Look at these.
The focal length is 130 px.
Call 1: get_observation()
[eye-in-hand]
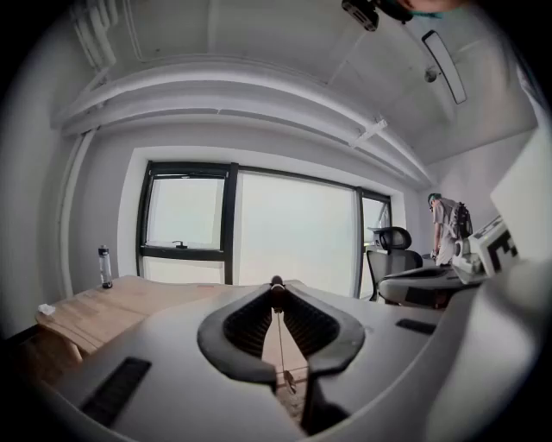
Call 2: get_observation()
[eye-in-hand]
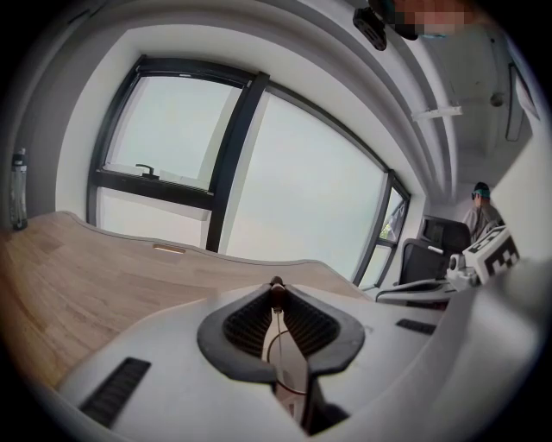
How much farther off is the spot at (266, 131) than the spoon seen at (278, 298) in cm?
67.9 cm.

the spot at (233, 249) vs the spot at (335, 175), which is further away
The spot at (335, 175).

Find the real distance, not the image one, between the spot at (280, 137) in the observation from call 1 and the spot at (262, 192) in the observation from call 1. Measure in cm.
58.4 cm.

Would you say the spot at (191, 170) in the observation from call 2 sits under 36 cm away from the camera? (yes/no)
No.

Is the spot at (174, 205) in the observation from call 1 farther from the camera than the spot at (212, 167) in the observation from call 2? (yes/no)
Yes.

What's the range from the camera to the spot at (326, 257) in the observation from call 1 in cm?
152.7 cm.

